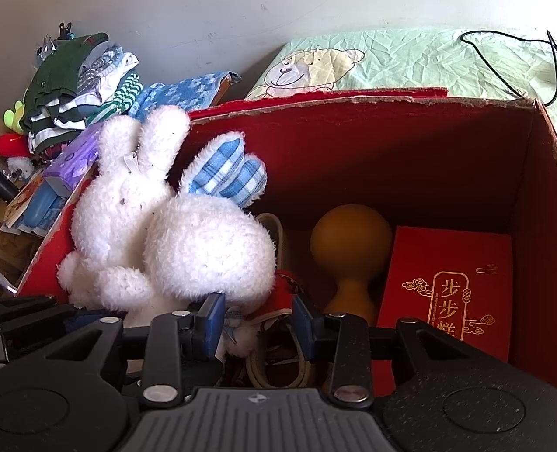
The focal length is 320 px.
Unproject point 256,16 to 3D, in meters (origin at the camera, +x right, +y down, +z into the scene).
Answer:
(-0.036, -0.406, 0.540)

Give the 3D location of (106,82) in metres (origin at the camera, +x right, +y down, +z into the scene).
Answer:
(-0.347, -0.293, 0.553)

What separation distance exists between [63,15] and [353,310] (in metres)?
0.99

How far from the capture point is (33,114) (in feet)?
1.74

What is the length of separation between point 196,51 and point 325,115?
24.51 inches

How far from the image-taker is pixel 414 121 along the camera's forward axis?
0.16 metres

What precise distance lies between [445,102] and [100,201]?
20.3 cm

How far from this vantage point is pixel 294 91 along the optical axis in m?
0.43

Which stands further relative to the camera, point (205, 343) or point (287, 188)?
point (287, 188)

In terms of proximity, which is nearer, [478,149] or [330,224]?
[478,149]

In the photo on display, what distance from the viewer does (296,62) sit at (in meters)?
0.48

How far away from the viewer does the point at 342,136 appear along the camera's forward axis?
181mm

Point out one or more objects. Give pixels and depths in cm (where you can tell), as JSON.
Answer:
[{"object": "beige cord", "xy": [271, 369]}, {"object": "red gift box", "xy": [450, 286], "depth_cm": 17.0}, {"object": "red cardboard box", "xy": [346, 100], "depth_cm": 16.0}, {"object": "green sheet", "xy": [411, 54], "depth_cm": 40.2}]

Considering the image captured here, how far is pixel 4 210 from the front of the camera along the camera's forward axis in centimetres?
71.8

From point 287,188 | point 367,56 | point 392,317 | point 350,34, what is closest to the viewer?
point 392,317

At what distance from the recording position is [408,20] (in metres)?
0.45

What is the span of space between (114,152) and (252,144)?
94 mm

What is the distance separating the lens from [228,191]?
0.21 meters
